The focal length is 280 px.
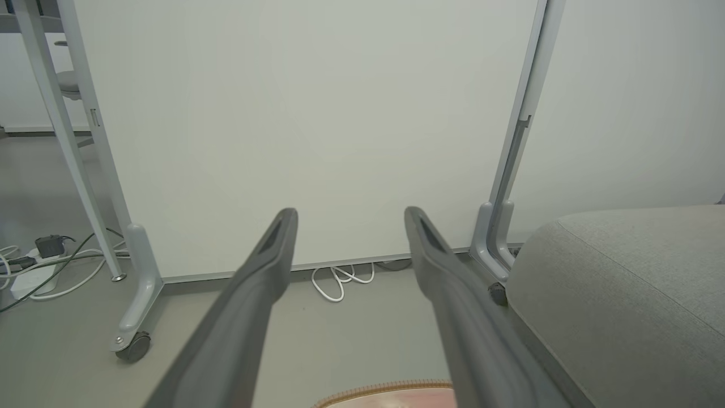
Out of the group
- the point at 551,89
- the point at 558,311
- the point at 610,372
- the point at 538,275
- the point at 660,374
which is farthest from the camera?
the point at 551,89

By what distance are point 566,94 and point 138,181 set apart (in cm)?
110.5

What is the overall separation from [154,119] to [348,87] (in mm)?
418

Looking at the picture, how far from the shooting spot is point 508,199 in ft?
2.829

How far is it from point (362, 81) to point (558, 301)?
1.961 feet

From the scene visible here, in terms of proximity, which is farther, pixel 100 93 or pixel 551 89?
pixel 551 89

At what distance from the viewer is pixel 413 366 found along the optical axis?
2.004 feet

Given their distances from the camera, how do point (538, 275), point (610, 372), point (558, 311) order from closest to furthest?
point (610, 372), point (558, 311), point (538, 275)

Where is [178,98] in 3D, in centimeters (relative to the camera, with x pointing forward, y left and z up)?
(56.2, 38.2, 19.9)

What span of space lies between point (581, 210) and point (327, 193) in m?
0.887

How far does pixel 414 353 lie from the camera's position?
0.641 metres

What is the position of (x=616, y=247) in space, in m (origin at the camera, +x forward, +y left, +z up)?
(0.456, -0.433, -0.091)

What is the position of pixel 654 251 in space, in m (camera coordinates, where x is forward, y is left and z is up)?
(0.427, -0.473, -0.092)

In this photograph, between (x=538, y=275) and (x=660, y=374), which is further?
(x=538, y=275)

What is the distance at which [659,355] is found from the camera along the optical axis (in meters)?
0.343

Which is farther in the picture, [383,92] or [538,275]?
[383,92]

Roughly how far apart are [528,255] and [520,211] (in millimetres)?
344

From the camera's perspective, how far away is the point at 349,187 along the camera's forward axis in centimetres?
72.9

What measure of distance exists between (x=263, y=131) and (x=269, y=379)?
538 mm

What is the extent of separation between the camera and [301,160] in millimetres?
671

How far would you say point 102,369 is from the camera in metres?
0.564

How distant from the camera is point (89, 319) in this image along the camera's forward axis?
677 mm

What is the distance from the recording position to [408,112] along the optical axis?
681 mm
